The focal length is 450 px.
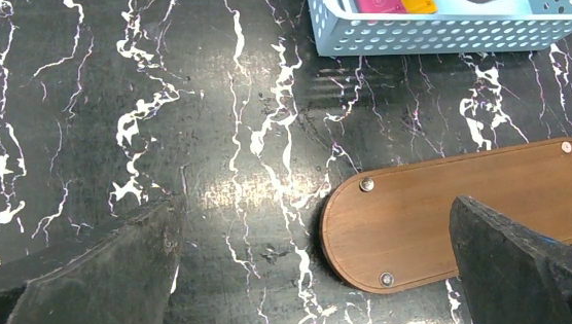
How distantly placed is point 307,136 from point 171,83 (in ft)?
0.413

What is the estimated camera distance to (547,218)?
1.286 ft

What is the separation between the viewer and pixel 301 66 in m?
0.416

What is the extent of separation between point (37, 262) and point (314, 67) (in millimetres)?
353

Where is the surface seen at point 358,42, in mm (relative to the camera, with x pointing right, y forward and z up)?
(66, 393, 107)

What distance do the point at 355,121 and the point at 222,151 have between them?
0.410ft

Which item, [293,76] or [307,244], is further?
[293,76]

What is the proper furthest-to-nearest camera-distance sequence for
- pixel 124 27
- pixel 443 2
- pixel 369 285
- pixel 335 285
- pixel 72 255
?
pixel 443 2
pixel 124 27
pixel 335 285
pixel 369 285
pixel 72 255

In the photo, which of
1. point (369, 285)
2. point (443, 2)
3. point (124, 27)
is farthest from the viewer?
point (443, 2)

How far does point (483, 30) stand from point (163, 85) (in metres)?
0.292

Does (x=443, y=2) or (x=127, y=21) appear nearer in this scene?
(x=127, y=21)

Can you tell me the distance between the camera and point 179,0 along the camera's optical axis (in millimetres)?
411

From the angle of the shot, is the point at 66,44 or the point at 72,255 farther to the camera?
the point at 66,44

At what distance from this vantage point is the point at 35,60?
0.375 m

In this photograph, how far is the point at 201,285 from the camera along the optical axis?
1.159 feet

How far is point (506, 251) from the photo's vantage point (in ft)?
0.332

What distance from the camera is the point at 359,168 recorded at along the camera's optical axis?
401mm

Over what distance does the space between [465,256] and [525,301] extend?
0.128ft

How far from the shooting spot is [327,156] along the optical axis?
398 millimetres

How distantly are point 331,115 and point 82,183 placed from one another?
0.214 meters

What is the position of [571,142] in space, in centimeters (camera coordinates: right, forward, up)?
(28.5, 41.8, 1.9)

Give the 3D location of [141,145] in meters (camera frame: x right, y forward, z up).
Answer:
(-0.116, 0.372, 0.014)

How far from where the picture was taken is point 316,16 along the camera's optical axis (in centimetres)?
40.5
